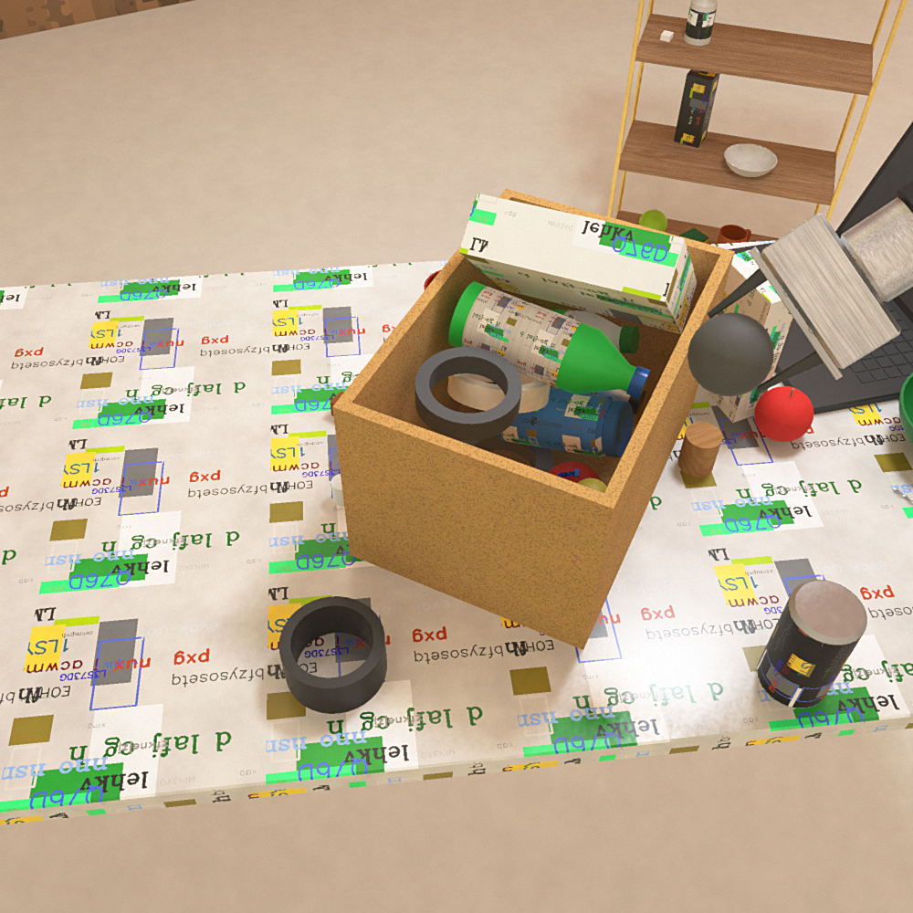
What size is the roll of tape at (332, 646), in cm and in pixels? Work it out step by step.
Actual size ≈ 10.6 cm
Endpoints: (323, 598), (345, 711)
Apparent size = √((345 - 323)² + (711 - 598)²) = 115 px
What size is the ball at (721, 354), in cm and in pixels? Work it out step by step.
Actual size ≈ 6.4 cm
Endpoints: (687, 354), (772, 354)
Apparent size = 772 - 687 = 85 px
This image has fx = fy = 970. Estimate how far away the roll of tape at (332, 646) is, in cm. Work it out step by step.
Distance = focal length · actual size / apparent size = 970 · 10.6 / 115 = 89.4 cm
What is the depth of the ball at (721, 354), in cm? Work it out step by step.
Distance = focal length · actual size / apparent size = 970 · 6.4 / 85 = 73.0 cm
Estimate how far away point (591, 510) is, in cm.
79.7
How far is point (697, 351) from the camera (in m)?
0.766
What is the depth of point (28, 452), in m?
1.109
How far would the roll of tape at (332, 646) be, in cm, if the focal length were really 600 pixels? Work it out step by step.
Distance = focal length · actual size / apparent size = 600 · 10.6 / 115 = 55.3 cm
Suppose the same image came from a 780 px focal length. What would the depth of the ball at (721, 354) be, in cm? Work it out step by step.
Distance = focal length · actual size / apparent size = 780 · 6.4 / 85 = 58.7 cm
